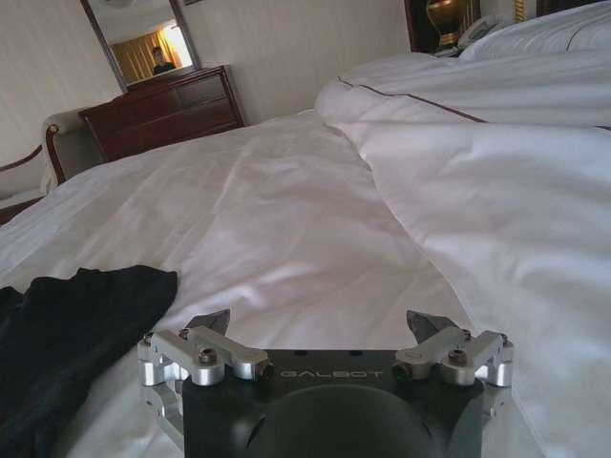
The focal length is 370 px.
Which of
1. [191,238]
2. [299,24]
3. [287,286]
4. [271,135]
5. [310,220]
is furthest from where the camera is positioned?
[299,24]

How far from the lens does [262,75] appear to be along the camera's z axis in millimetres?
3201

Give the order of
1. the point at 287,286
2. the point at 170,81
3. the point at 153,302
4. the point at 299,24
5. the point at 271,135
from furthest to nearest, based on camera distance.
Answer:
the point at 299,24 → the point at 170,81 → the point at 271,135 → the point at 153,302 → the point at 287,286

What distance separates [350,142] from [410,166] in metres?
0.34

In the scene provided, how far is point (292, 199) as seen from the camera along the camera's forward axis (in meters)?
0.59

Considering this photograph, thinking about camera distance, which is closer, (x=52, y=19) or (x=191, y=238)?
(x=191, y=238)

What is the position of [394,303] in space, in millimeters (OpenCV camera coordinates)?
(83, 63, 330)

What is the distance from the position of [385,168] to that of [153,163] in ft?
2.96

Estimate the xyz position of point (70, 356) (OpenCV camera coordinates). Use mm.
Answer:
(-245, 132, 395)

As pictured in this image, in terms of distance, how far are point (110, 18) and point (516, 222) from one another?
11.565 feet

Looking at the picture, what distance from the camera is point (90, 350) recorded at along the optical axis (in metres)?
0.39

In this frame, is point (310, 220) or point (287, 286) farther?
point (310, 220)

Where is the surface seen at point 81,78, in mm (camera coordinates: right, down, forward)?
(-1831, -1287, 3096)

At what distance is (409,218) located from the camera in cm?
42.5

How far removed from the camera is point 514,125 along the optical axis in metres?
0.37

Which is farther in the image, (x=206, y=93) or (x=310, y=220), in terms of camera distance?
(x=206, y=93)

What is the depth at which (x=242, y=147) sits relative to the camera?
3.489 ft

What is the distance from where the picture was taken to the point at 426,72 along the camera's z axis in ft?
2.60

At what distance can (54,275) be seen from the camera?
59.7cm

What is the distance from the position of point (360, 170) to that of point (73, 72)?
3366 mm

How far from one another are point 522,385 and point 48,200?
139.0cm

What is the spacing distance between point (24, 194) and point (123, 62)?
137.3 centimetres

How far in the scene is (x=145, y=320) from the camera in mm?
425
